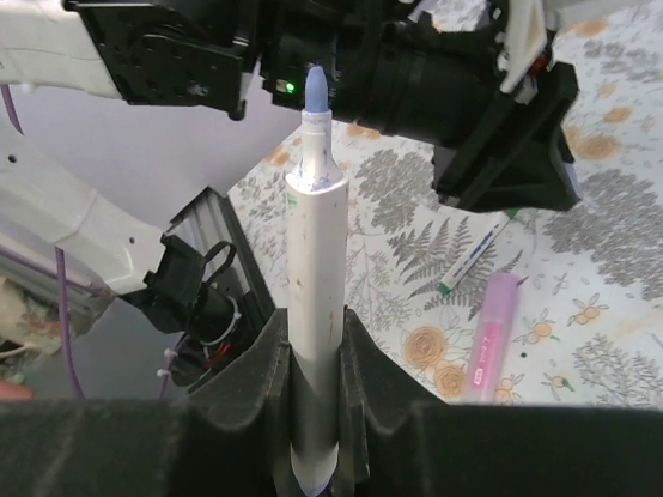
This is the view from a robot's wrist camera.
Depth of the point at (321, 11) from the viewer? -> 21.4 centimeters
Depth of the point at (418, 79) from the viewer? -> 24.3 centimeters
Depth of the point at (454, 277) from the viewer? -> 42.7 centimeters
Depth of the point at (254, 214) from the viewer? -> 69.2 centimeters
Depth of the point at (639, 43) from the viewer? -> 46.5 centimeters
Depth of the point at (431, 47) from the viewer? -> 24.2 centimeters
